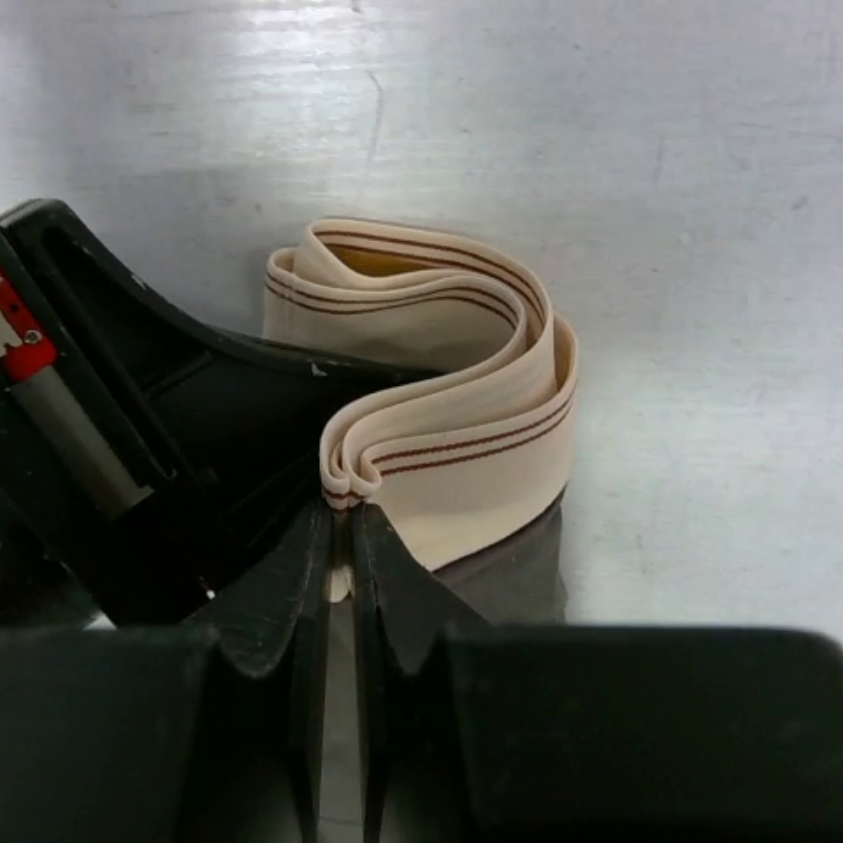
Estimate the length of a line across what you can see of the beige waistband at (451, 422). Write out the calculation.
Physical size ≈ 8.4 cm
Edge pixels: (377, 224), (496, 539)
Size in the image = sqrt((496 - 377)^2 + (539 - 224)^2) = 337 px
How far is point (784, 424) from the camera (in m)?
0.191
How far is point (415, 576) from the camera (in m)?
0.098
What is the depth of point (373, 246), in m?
0.176
